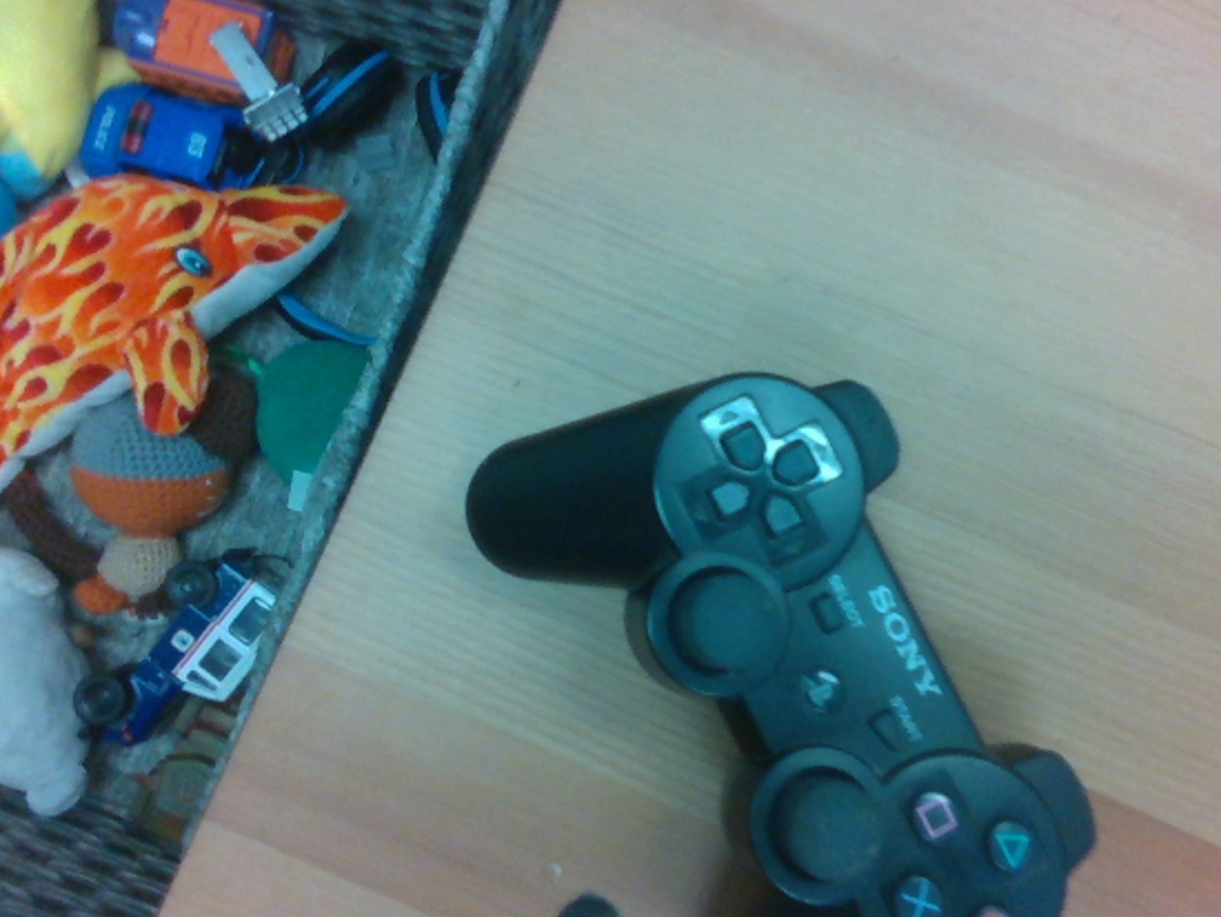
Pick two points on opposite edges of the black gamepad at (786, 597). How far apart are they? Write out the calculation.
Actual span: about 13.7 cm
Edge pixels: (621, 409), (1061, 910)
Apparent span = sqrt((1061 - 621)^2 + (910 - 409)^2) = 667 px
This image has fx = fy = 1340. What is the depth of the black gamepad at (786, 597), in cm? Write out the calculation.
Distance from the camera = focal length * actual span / apparent span = 1340 * 13.7 / 667 = 27.5 cm
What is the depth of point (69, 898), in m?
0.641
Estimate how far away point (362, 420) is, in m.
0.429
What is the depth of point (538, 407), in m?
0.321
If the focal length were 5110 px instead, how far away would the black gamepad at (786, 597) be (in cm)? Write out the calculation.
Distance from the camera = focal length * actual span / apparent span = 5110 * 13.7 / 667 = 105.0 cm
